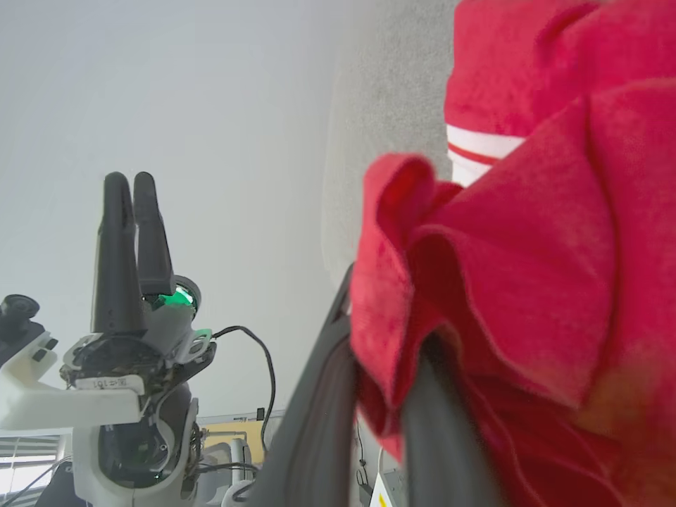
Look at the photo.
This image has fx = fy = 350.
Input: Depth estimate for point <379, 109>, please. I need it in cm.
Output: Maybe 29.5 cm.
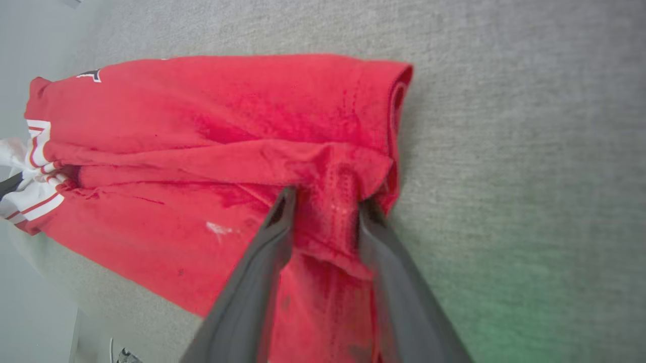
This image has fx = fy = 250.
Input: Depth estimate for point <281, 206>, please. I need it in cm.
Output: Maybe 9.8 cm.
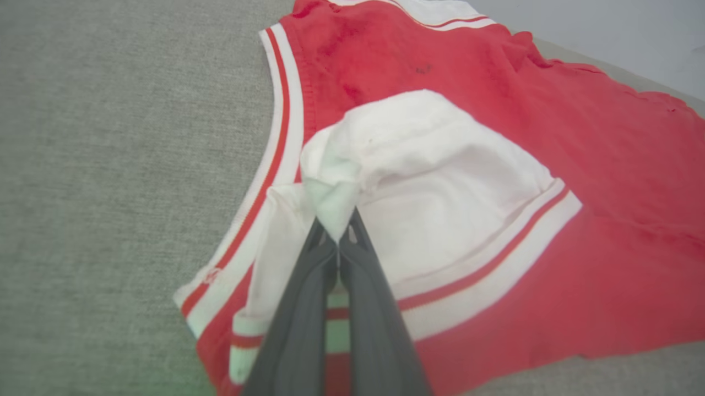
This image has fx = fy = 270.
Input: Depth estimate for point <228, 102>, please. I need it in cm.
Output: Maybe 13.9 cm.
